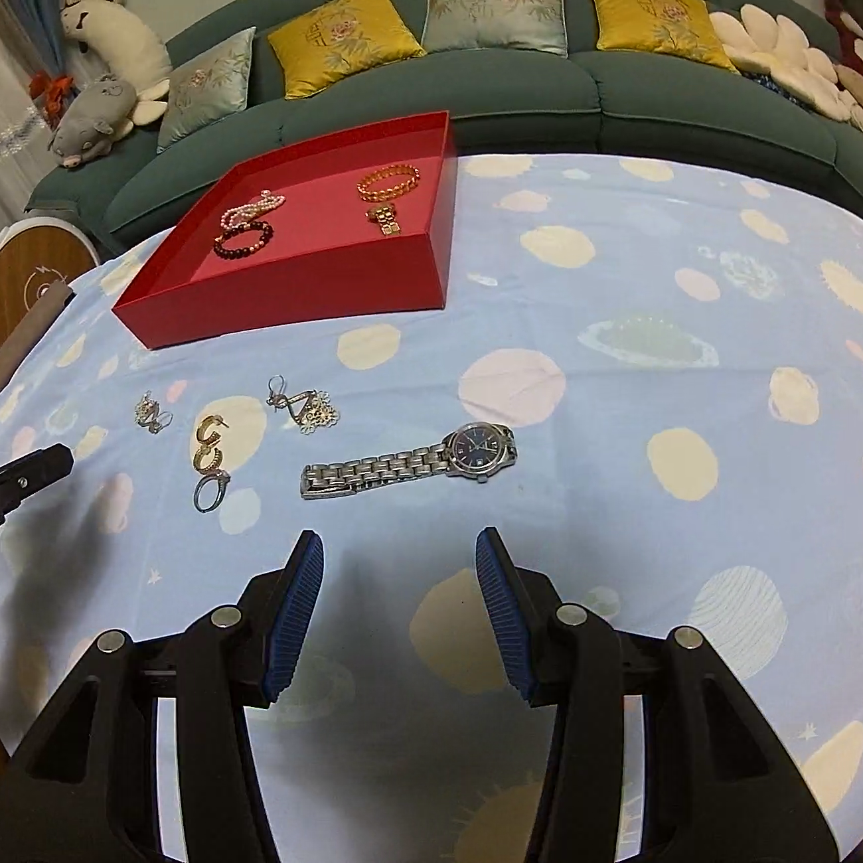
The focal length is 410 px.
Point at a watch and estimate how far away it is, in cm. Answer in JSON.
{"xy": [476, 451], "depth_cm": 16.4}
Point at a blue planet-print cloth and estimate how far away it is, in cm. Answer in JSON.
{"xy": [701, 352], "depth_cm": 15.9}
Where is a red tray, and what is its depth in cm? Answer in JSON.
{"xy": [328, 261], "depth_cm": 19.4}
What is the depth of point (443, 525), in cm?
15.4
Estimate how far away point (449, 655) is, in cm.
12.7
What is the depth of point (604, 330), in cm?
18.1
